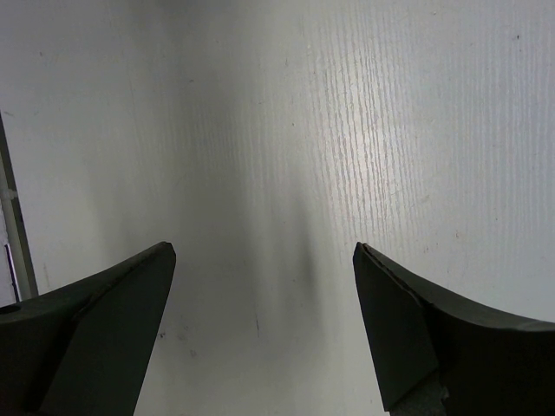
depth to the surface at x=396, y=126: 21.8 centimetres
depth to the surface at x=132, y=219: 23.5 centimetres
depth to the surface at x=532, y=114: 21.3 centimetres
depth to the surface at x=69, y=178: 23.3 centimetres
depth to the surface at x=144, y=227: 23.5 centimetres
depth to the surface at x=277, y=188: 22.7 centimetres
the surface at x=532, y=114 ↔ the surface at x=459, y=338 distance: 21.3 centimetres
the surface at x=459, y=338 camera range: 6.5 centimetres
